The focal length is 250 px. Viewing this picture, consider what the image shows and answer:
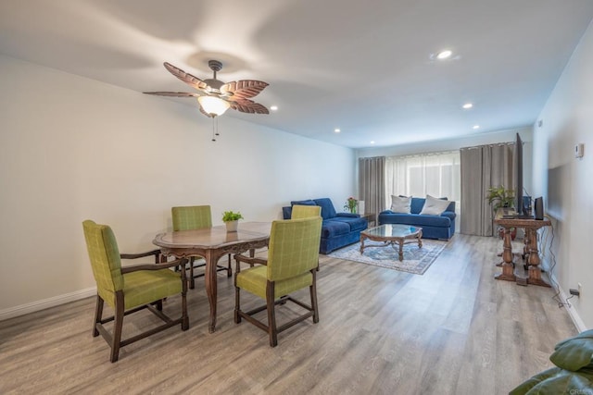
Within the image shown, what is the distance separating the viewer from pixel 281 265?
2.00 m

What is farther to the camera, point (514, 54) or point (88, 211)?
point (88, 211)

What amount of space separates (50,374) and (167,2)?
8.69 ft

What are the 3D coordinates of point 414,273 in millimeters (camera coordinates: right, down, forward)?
(1659, 1067, 3521)

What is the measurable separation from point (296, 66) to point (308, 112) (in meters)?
1.57

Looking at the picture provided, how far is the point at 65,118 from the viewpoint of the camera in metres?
2.74

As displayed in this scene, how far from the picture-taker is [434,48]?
7.50 feet

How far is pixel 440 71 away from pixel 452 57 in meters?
0.28

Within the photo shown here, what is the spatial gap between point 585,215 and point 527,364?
51.4 inches

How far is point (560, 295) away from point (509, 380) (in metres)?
1.91

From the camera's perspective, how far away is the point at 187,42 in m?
2.17

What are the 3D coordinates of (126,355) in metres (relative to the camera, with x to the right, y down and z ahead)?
(-1.26, 1.18, 1.86)

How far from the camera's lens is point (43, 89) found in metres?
2.60

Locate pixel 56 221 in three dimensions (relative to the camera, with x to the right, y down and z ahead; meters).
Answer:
(-2.57, 0.26, 2.69)

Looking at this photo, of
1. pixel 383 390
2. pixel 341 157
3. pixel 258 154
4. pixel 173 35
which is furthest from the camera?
pixel 341 157

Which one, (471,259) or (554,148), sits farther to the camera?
(471,259)

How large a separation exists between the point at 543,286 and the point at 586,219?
1.46 metres

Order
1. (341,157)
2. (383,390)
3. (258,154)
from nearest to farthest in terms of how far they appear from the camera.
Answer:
(383,390) < (258,154) < (341,157)

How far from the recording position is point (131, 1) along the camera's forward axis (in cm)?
171

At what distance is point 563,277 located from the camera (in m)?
2.66

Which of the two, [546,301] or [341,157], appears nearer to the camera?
[546,301]

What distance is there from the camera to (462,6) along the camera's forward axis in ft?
5.74

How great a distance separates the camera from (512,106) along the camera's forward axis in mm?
3965
